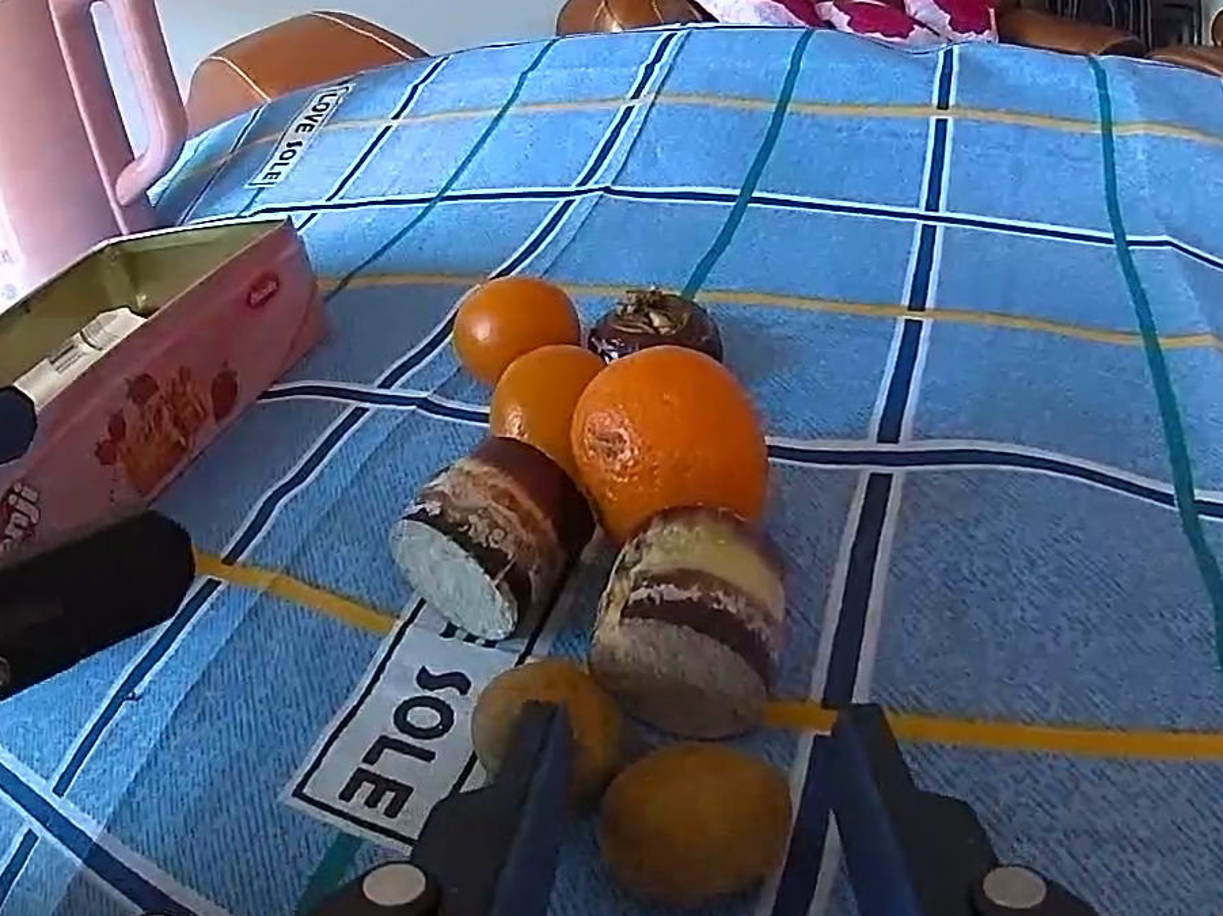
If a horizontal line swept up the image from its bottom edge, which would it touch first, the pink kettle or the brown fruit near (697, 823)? the brown fruit
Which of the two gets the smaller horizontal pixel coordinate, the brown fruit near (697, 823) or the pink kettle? the pink kettle
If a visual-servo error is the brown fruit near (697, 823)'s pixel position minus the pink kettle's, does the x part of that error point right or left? right
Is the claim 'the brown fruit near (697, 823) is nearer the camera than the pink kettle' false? no
